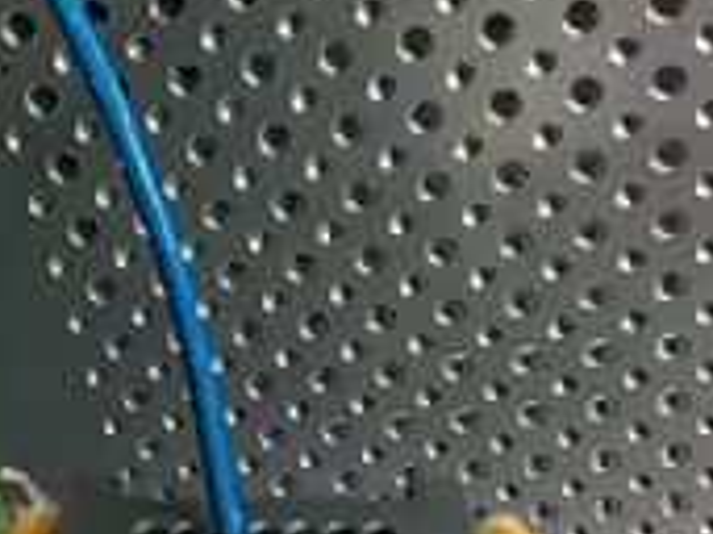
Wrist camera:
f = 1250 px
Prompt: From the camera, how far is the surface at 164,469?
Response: 15.6in

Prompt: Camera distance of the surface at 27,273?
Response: 14.1in

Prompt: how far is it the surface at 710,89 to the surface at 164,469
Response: 7.8in

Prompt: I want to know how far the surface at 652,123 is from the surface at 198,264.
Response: 5.0in

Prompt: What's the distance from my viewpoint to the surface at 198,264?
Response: 14.1in

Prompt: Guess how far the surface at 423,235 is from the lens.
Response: 13.8in

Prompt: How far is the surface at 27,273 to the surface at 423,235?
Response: 4.5in

